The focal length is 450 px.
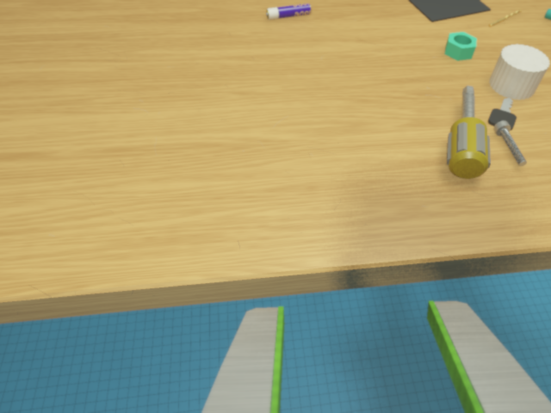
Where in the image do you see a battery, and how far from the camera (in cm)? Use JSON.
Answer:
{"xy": [288, 11], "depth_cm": 44.7}

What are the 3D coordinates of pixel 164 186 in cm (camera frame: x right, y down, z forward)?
(-7.6, -1.4, 31.7)

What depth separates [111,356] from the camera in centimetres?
91.3

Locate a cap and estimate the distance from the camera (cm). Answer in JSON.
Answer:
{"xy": [518, 71], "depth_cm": 35.7}

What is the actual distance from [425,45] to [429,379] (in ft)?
2.243

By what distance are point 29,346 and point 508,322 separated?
98.6 cm

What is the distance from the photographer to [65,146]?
0.341 meters

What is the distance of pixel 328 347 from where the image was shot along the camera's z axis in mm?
914

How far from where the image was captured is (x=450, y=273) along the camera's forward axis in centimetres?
29.3

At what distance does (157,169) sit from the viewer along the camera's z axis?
0.326 metres

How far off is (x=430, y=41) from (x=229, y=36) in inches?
7.68

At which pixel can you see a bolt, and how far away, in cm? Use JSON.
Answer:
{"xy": [504, 132], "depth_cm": 33.7}

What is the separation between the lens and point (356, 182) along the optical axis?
12.49 inches

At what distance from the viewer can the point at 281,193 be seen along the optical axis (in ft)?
1.024

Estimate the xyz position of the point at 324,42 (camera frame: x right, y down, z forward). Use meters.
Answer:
(0.047, -0.157, 0.428)

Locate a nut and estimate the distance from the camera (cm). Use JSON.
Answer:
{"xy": [461, 46], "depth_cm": 40.1}

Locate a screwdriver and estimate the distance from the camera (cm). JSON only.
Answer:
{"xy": [468, 142], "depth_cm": 30.4}

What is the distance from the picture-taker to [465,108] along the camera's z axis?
34.0cm

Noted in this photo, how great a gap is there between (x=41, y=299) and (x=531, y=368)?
931 mm
